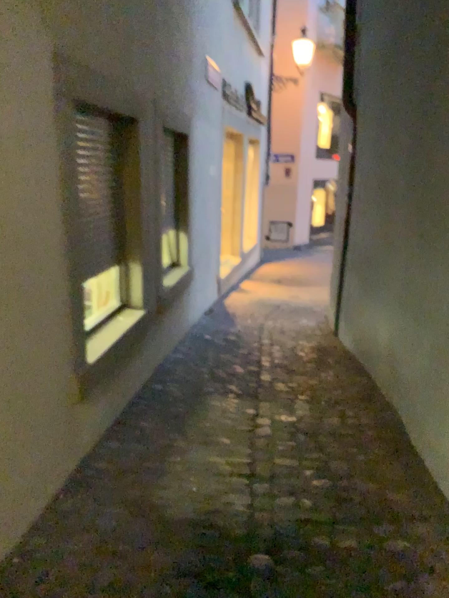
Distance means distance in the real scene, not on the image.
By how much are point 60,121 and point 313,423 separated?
81.8 inches

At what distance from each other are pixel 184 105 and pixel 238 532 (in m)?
3.35

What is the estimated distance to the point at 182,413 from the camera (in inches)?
117

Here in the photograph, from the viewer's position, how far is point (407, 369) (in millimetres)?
2832

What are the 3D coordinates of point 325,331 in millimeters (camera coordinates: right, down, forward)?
(997, 386, 4938)

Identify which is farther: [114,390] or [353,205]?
[353,205]

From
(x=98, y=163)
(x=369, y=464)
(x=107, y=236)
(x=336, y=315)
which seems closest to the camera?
(x=369, y=464)

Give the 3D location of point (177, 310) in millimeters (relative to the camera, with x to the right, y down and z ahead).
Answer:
(-401, 160, 4398)

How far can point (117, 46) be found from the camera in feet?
8.25

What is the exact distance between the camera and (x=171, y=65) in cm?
365

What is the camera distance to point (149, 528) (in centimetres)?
195

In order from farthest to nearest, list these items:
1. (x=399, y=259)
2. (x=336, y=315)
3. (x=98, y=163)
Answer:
(x=336, y=315)
(x=399, y=259)
(x=98, y=163)

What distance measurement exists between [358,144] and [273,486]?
9.75ft

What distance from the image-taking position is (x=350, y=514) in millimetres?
2076

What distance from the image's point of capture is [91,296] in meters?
3.03

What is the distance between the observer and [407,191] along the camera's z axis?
9.56ft

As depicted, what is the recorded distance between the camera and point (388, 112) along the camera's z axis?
10.8ft

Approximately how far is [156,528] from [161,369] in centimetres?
179

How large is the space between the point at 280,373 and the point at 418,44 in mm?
2309

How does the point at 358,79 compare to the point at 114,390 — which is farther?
the point at 358,79

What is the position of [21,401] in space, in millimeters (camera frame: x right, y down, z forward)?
(-719, 389, 1785)

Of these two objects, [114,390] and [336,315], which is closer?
[114,390]

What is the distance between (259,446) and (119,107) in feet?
6.31
